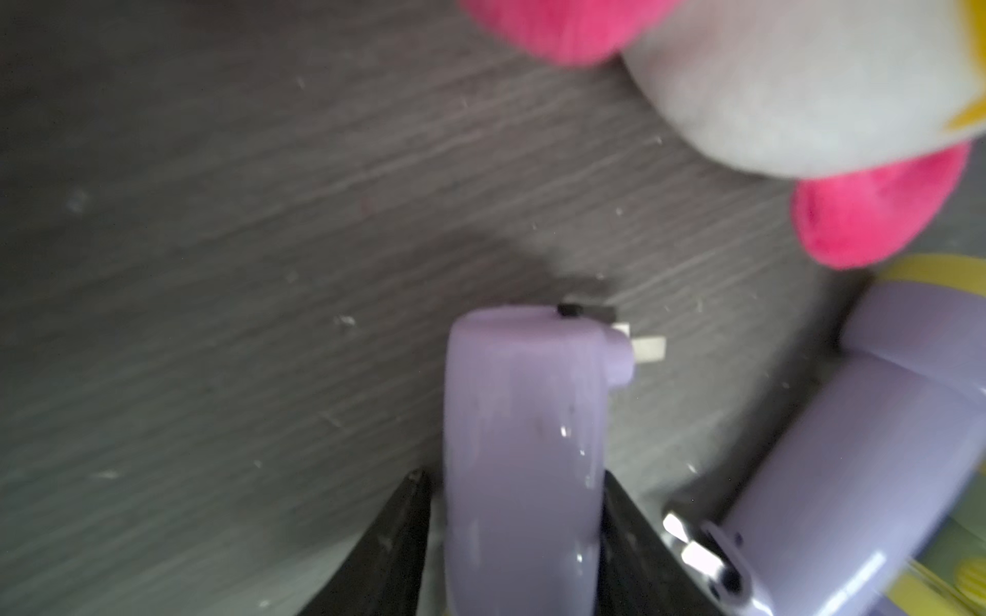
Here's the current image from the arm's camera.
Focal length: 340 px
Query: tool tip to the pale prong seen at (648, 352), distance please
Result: roughly 0.057m
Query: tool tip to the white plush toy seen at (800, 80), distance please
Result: roughly 0.100m
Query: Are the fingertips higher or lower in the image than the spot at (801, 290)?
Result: lower
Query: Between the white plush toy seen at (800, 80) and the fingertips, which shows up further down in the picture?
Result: the fingertips
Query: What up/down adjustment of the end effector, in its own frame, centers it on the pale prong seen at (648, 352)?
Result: up: 0.027m
